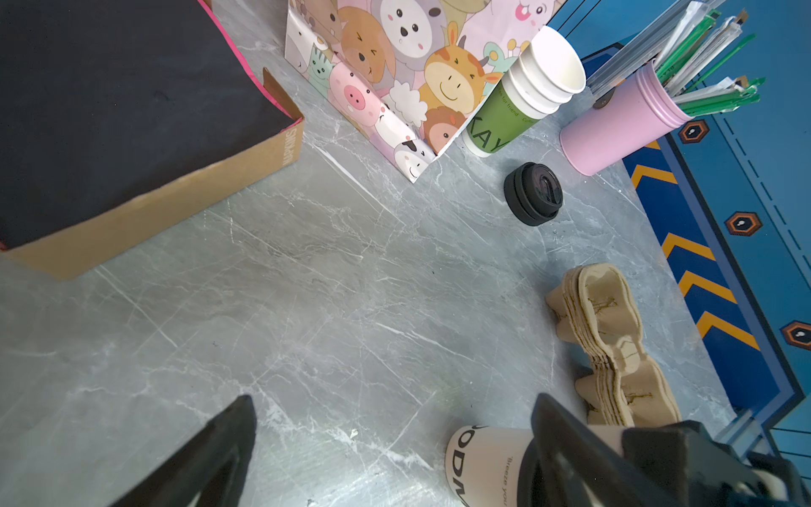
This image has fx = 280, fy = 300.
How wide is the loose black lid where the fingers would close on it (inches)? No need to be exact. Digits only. 3
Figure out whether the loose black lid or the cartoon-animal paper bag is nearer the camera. cartoon-animal paper bag
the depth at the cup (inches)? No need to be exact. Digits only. 9
